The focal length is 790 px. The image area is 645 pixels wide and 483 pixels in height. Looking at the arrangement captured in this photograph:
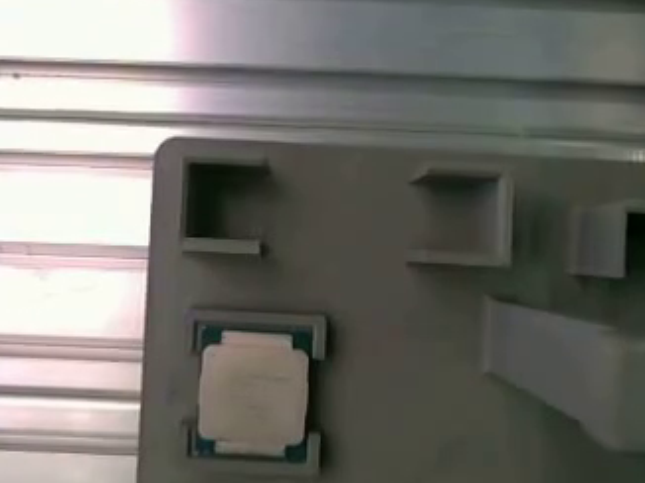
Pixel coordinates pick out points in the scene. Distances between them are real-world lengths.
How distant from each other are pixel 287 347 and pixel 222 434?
0.043 meters

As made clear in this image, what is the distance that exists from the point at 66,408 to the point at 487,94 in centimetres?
22.7

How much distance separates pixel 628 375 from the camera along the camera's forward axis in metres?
0.196

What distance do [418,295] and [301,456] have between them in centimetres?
8.1

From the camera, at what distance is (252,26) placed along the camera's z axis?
1.105 ft

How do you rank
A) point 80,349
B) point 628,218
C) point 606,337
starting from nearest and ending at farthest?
point 606,337 → point 628,218 → point 80,349

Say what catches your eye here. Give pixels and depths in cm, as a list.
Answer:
- grey holder (436, 333): 33.4 cm
- cpu (250, 394): 31.4 cm

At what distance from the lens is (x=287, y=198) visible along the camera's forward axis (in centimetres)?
33.1

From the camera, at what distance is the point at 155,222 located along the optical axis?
0.328 metres

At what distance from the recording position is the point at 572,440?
33.8 cm

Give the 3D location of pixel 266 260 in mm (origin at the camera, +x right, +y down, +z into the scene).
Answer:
(-24, 8, 330)

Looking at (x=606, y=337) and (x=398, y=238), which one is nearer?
(x=606, y=337)

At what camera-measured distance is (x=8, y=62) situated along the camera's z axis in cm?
33.2

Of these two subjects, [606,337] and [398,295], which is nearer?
[606,337]

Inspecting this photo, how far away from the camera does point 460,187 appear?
32.6 cm

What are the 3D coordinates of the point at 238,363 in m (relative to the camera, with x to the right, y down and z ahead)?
(-0.034, 0.048, 0.314)

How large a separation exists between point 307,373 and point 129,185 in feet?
0.360

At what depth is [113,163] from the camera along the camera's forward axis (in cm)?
33.4
